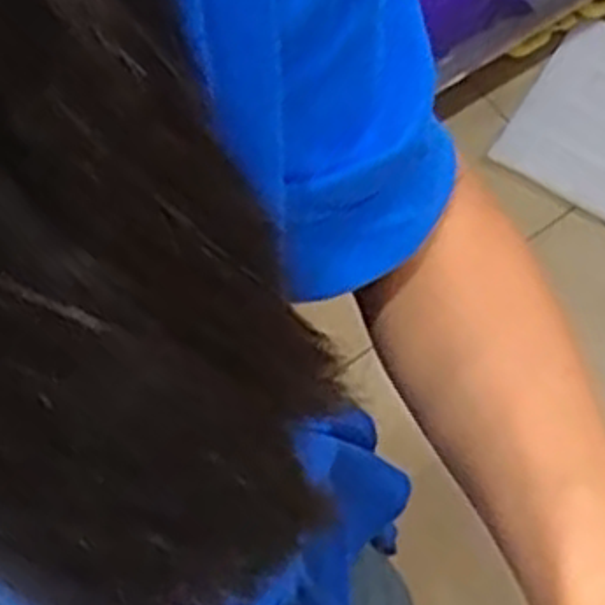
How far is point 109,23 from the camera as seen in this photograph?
211mm

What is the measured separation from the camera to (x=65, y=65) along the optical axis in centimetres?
20.5

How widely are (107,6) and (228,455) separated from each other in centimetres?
10.9

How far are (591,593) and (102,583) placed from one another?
0.155 metres

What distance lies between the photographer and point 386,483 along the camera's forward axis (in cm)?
59.0

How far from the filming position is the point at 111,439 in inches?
9.02

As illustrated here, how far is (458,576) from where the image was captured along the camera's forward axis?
4.274 ft

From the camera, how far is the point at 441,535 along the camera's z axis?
1.316 metres

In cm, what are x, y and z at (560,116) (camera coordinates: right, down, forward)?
(40.3, -29.0, 165.8)

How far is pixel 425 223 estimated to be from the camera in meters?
0.383

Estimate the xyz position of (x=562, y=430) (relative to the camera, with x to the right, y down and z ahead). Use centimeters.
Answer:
(8.5, 4.2, 35.1)

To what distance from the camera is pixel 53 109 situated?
0.663 ft

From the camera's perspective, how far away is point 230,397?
257 millimetres

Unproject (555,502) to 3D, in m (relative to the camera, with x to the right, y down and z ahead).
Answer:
(0.079, 0.063, 0.339)
